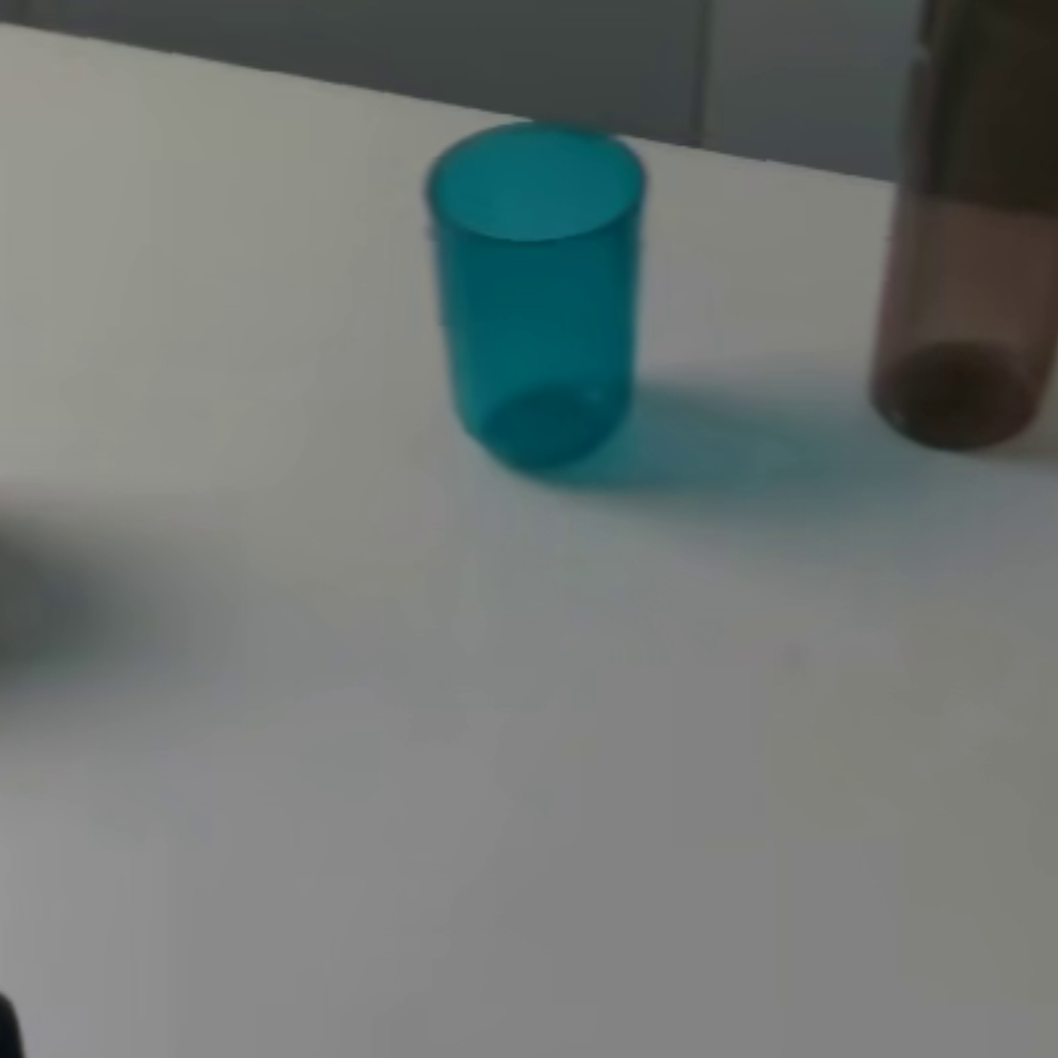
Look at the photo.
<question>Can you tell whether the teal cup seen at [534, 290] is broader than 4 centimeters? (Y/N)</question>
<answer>Y</answer>
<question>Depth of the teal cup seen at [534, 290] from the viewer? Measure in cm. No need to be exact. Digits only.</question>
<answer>41</answer>
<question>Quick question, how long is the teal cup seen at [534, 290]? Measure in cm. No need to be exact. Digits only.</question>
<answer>9</answer>
